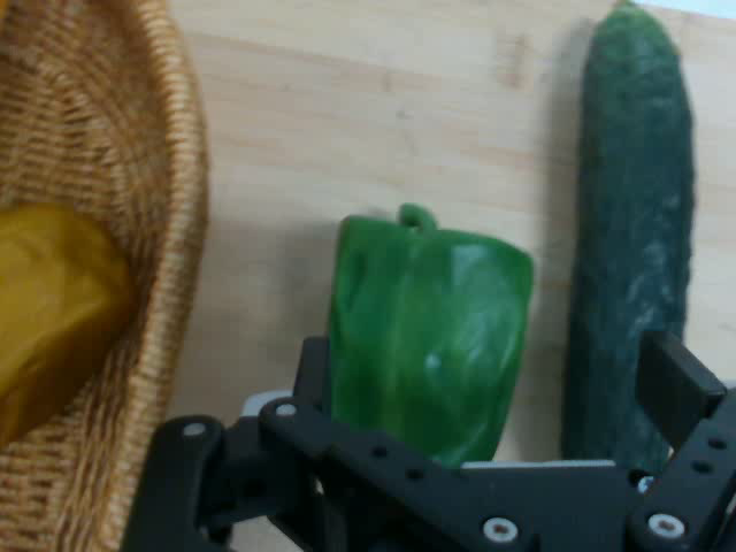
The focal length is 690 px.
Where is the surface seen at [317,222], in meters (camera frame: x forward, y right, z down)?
(0.271, -0.020, -0.021)

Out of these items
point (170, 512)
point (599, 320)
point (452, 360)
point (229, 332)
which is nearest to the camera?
point (170, 512)

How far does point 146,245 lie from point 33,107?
0.241 ft

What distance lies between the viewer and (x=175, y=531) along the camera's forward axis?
99 millimetres

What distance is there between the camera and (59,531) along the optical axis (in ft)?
0.81

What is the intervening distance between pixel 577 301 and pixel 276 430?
0.463 feet

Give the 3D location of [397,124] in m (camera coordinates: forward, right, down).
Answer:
(0.277, 0.011, -0.060)

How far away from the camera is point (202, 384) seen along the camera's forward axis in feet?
0.86

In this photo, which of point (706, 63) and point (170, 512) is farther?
point (706, 63)

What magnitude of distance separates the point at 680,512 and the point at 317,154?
206mm

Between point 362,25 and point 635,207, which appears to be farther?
point 362,25

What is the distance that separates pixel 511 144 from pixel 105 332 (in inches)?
6.52

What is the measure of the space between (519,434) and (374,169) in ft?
0.38

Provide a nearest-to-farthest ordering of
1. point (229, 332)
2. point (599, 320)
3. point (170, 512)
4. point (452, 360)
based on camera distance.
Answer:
point (170, 512)
point (452, 360)
point (599, 320)
point (229, 332)

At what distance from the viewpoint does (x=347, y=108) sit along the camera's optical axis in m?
0.28

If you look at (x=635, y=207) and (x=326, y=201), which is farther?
(x=326, y=201)

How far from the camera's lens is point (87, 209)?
26.6cm

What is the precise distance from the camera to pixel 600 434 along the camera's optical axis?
0.737 feet

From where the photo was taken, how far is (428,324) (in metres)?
0.20

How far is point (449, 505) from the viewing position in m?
0.10

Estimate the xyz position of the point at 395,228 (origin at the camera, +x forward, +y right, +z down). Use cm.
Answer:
(21.4, 0.8, -1.4)

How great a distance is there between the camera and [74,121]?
0.27m

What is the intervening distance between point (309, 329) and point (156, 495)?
157 millimetres
